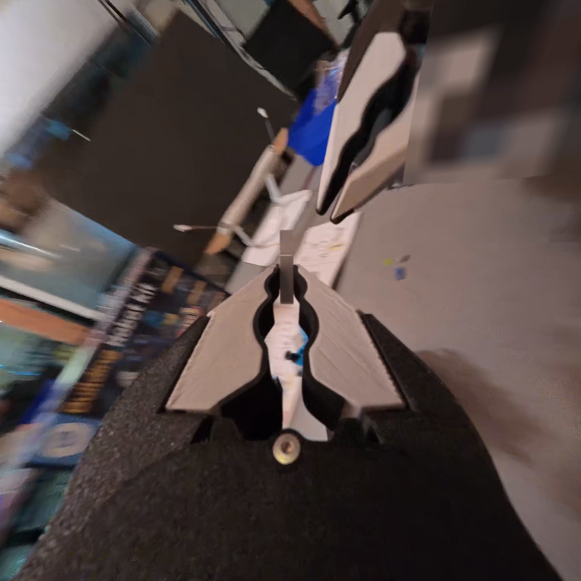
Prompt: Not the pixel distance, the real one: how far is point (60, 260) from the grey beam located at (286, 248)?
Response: approx 4359 mm

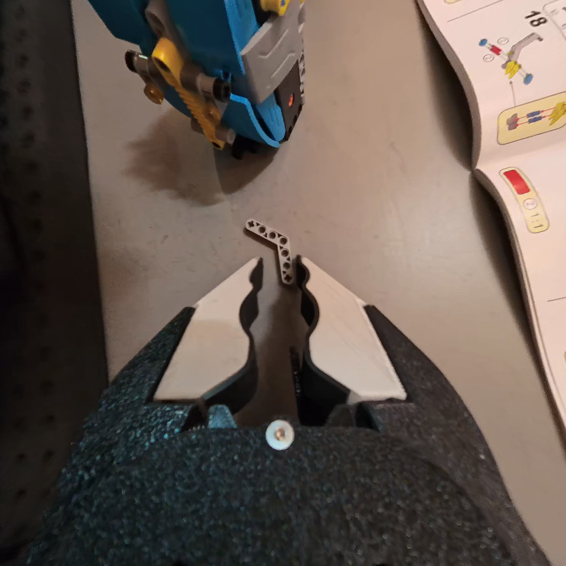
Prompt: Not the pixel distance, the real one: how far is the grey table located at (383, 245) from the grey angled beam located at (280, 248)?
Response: approx 65 mm

